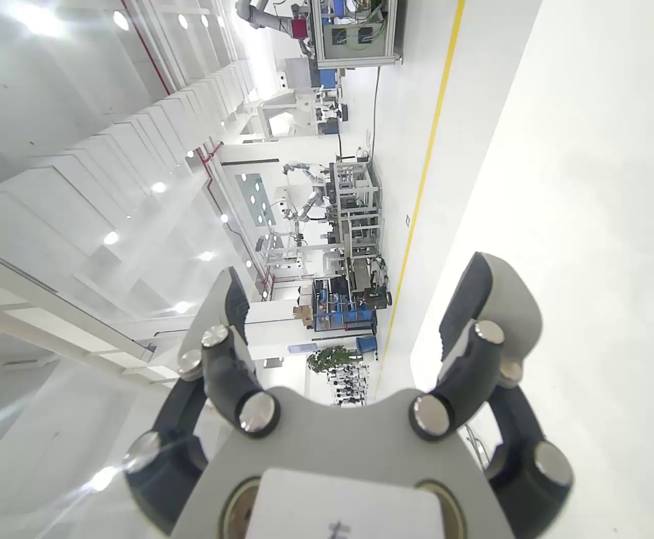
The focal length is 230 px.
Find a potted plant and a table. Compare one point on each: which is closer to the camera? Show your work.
Potted plant: pixel (327, 358), depth ~ 588.5 cm
Table: pixel (587, 203), depth ~ 19.9 cm
Depths: 19.9 < 588.5
Closer to the camera: table
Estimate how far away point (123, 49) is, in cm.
409.5
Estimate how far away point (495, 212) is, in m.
0.316
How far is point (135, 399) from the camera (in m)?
4.314
